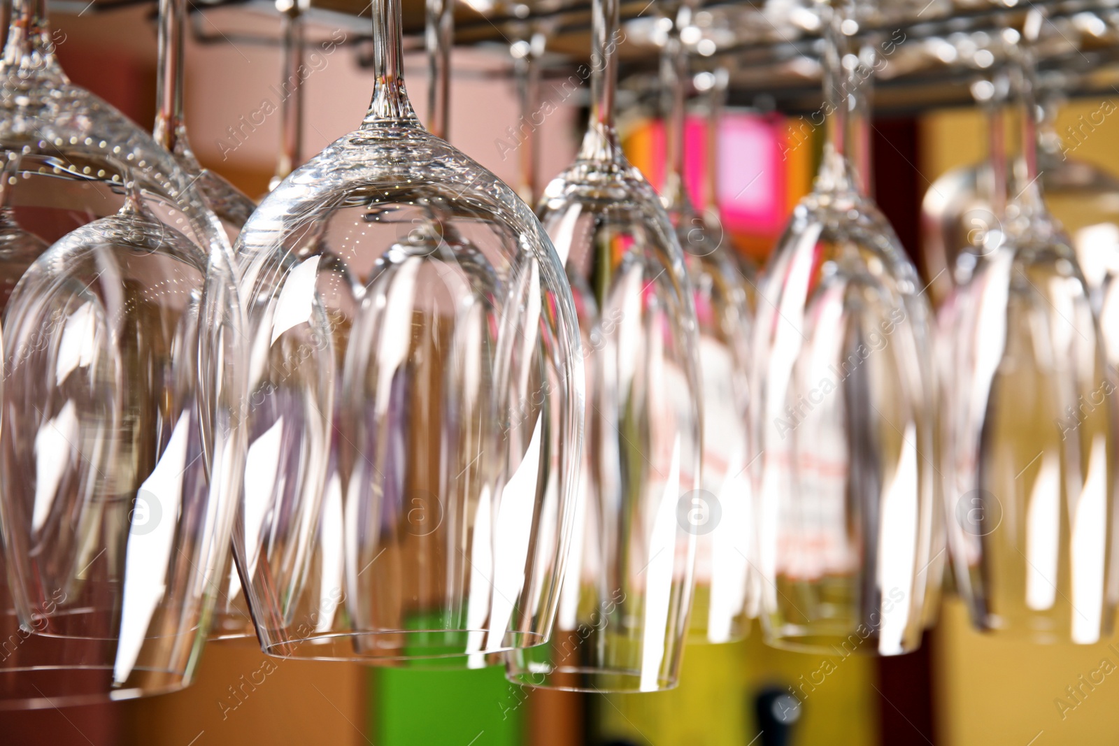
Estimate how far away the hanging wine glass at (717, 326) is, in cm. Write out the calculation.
Endpoints: (689, 8), (729, 641)
True size ~ 20.7 cm
Size in pixels = sqrt((729 - 689)**2 + (641 - 8)**2) = 634 px
Focal length ~ 2690 px
Distance = focal length * true size / size in pixels = 2690 * 20.7 / 634 = 87.8 cm
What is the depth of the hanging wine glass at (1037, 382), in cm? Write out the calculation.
Endpoints: (1021, 55), (1057, 642)
True size ~ 19.2 cm
Size in pixels = sqrt((1057 - 1021)**2 + (642 - 55)**2) = 588 px
Distance = focal length * true size / size in pixels = 2690 * 19.2 / 588 = 87.8 cm
